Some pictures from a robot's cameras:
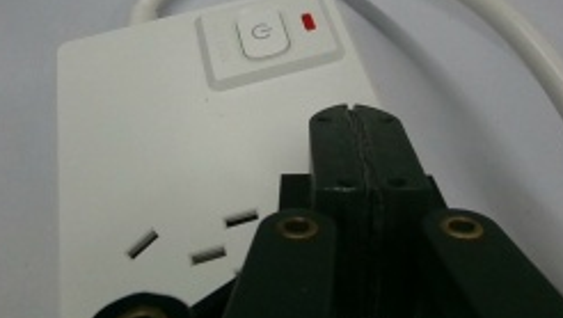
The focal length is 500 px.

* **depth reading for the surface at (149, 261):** 11.4 cm
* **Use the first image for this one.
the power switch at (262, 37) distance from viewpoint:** 13.7 cm
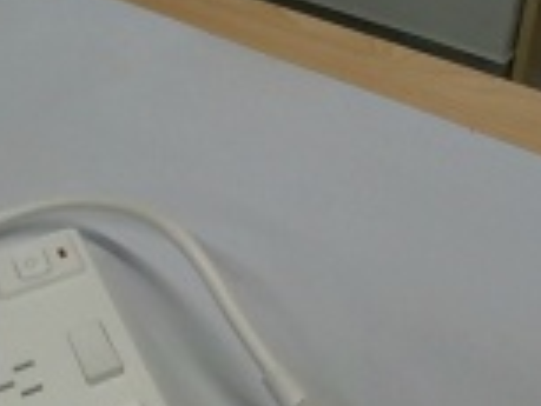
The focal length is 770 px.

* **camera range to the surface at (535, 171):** 40.9 cm
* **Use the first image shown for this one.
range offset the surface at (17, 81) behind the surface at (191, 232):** 5.7 cm
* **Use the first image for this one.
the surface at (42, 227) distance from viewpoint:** 14.8 cm
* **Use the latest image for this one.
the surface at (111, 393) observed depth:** 27.3 cm
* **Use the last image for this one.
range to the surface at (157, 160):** 42.2 cm
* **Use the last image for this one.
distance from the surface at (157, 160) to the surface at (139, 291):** 9.9 cm
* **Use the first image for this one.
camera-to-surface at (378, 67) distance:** 16.1 cm
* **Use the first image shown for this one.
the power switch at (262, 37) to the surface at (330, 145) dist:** 5.8 cm
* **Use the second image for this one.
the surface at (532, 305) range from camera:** 33.8 cm
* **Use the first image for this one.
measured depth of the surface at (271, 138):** 12.5 cm
